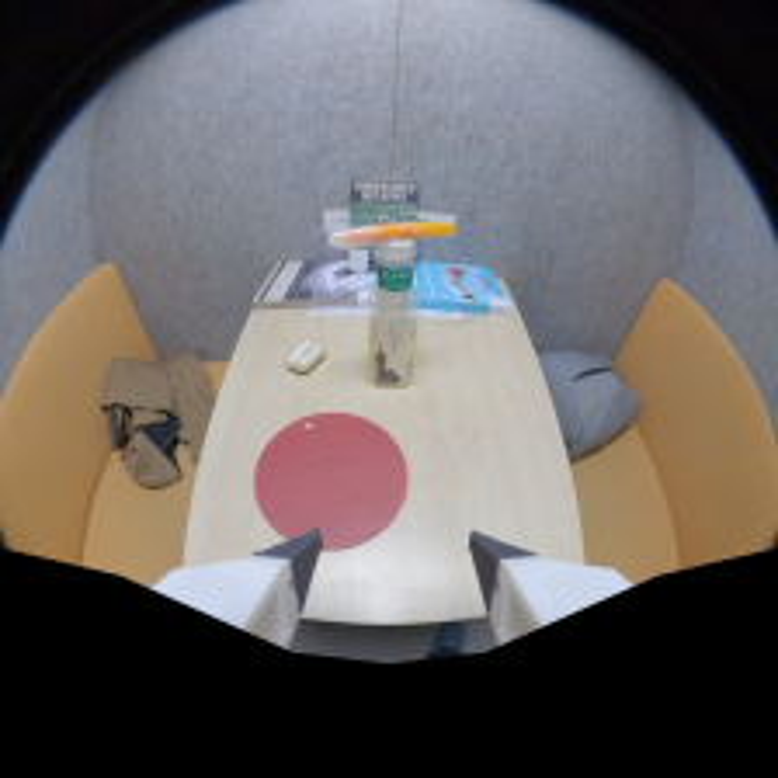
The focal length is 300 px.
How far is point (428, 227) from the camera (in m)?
0.29
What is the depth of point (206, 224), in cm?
56.5
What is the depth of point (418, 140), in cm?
46.1
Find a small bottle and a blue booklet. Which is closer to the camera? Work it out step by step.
Small bottle: at (394, 300), depth ~ 32.9 cm
Blue booklet: at (439, 286), depth ~ 59.5 cm
Depths: 32.9 < 59.5
Closer to the camera: small bottle
